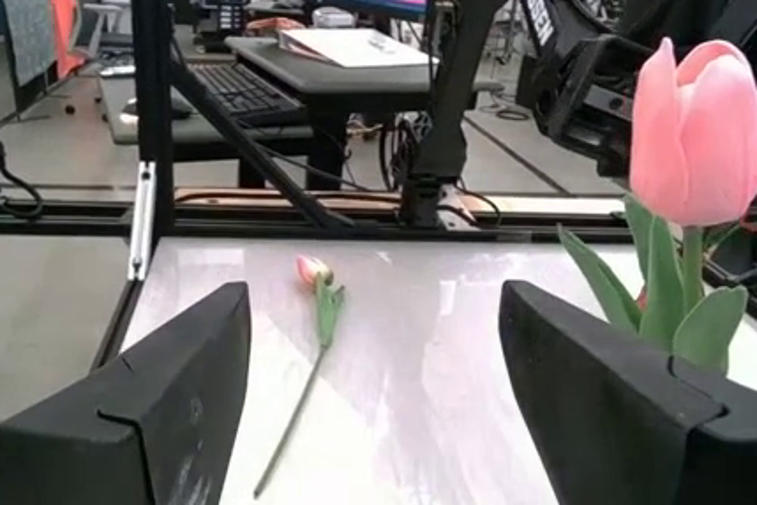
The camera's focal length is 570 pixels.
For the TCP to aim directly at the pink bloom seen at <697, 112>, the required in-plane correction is 0.08 m right and 0.03 m up.
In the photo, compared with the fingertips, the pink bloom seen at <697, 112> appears higher.
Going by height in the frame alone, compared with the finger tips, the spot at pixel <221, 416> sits lower.
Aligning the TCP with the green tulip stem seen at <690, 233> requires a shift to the right.
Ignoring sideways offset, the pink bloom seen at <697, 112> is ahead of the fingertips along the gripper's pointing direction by 0.04 m.
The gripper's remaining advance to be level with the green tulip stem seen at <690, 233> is 0.05 m.
